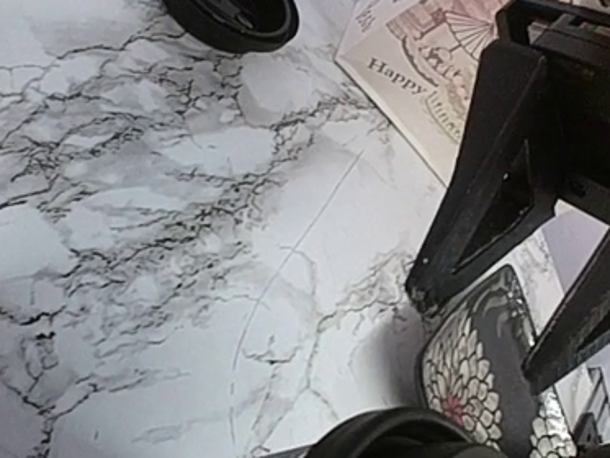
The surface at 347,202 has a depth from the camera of 0.322 m.
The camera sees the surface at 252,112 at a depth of 0.289 m.
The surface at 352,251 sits 0.308 m from the camera.
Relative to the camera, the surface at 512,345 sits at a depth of 0.394 m.
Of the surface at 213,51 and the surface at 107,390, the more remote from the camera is the surface at 213,51.
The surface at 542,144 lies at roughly 0.158 m from the camera.
